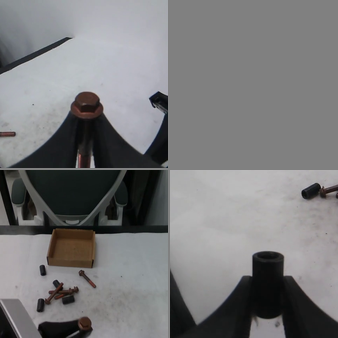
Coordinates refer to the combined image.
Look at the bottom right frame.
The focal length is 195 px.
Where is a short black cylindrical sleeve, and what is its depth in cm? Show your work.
Pixel: (268, 264)
Edge pixels: (266, 318), (268, 251)
Size in the image = √((268 − 266)² + (318 − 251)²) = 67 px
True size ≈ 3.8 cm
Depth = focal length × true size / size in the image = 195 × 3.8 / 67 = 11.1 cm
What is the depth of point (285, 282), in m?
0.105
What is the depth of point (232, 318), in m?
0.073
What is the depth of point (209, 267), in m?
0.273
